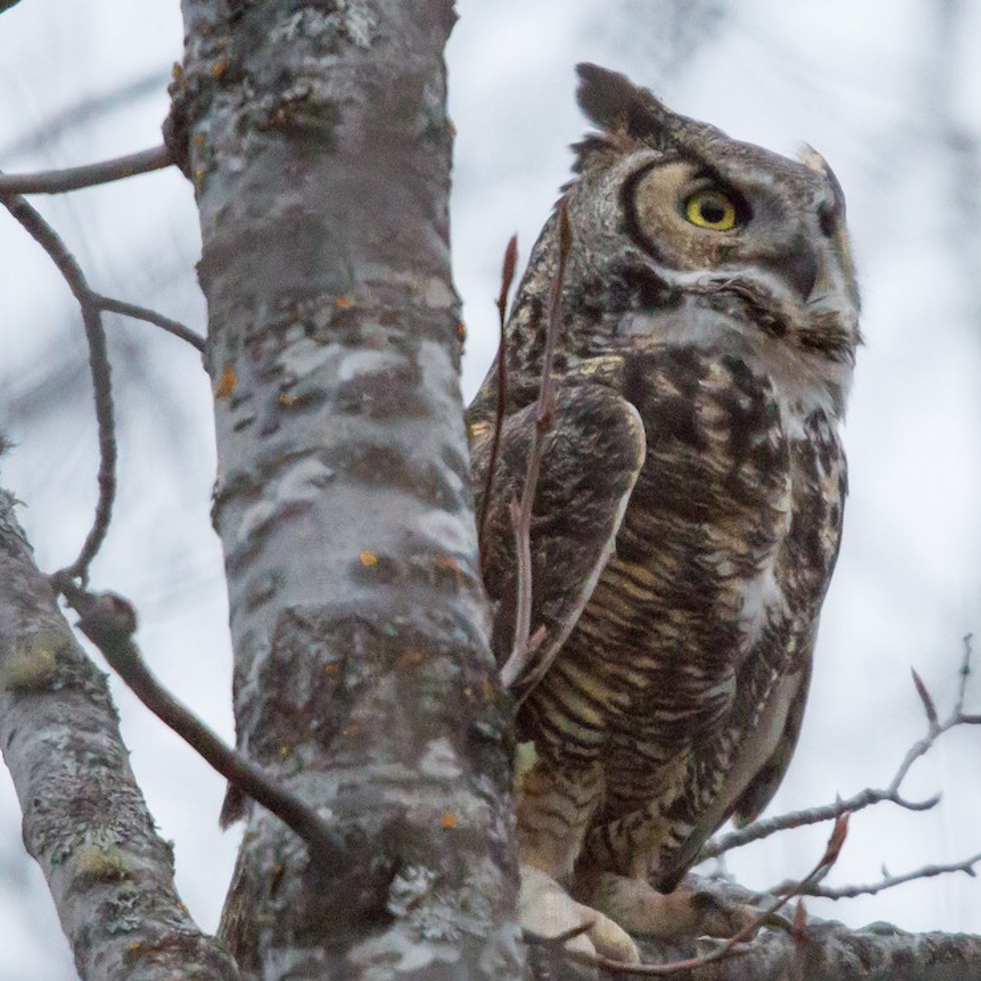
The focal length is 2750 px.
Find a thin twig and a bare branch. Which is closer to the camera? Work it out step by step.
Thin twig: at (530, 475), depth ≈ 120.6 cm
Bare branch: at (85, 303), depth ≈ 147.7 cm
Depths: 120.6 < 147.7
Closer to the camera: thin twig
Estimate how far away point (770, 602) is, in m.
1.64
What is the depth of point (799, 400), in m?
1.72
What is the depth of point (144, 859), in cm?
119.2
